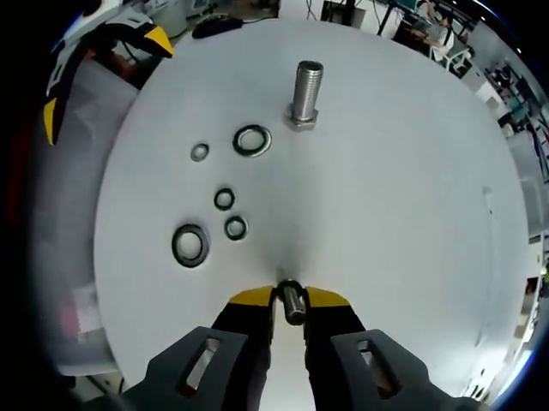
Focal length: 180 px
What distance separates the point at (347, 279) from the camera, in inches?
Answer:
5.1 inches
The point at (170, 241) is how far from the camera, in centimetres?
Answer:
13.2 centimetres
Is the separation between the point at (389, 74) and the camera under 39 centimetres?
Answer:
Yes
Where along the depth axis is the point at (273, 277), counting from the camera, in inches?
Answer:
5.1 inches
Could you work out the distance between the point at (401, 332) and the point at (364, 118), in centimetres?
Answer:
22.4 centimetres
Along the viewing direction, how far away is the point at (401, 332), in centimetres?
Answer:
11.5 centimetres
